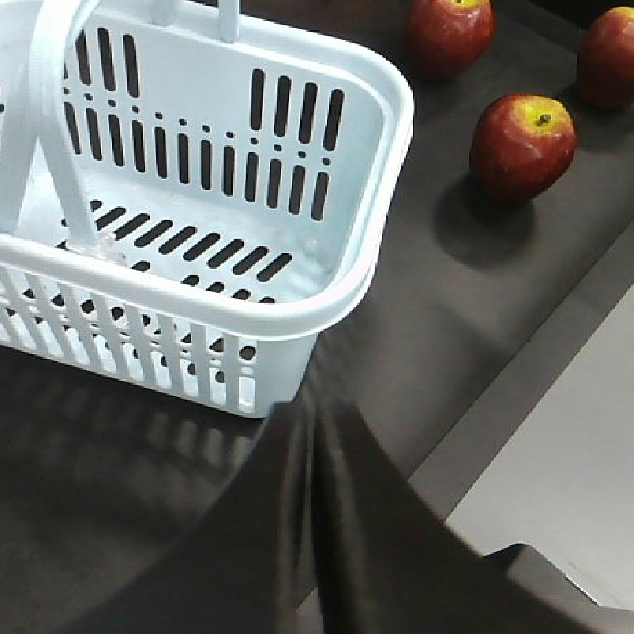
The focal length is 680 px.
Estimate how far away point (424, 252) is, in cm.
50.5
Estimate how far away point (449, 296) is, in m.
0.483
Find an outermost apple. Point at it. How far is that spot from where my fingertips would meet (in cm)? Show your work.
Where the fingertips would meet: pixel (314, 448), depth ≈ 12.0 cm
Outermost apple: pixel (627, 54), depth ≈ 57.6 cm
Forward = object depth - fingertip depth = 57.6 - 12.0 = 45.6 cm
Right of the fingertips ≈ 26.3 cm
Down from the fingertips ≈ -21.9 cm
Straight-line distance = √(forward² + right² + down²) = √(45.6² + 26.3² + (-21.9)²) = 57.0 cm
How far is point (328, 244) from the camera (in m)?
0.477
